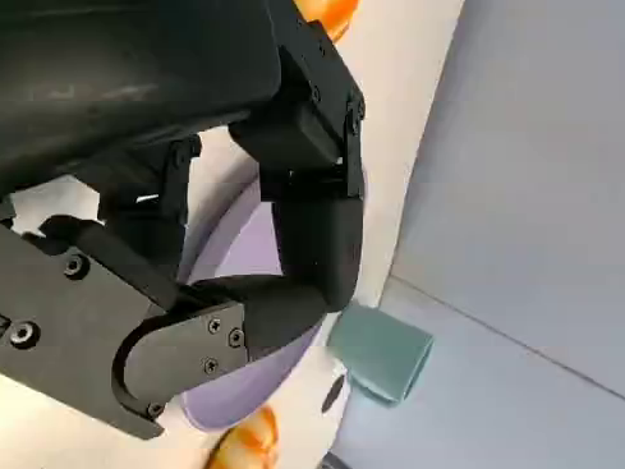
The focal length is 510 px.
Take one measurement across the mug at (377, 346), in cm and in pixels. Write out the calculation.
Real span ≈ 7.9 cm
Edges: (358, 386), (392, 318)
Apparent span = √((392 − 358)² + (386 − 318)²) = 76 px
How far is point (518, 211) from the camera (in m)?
0.494
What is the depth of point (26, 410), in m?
0.217
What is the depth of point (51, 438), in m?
0.238
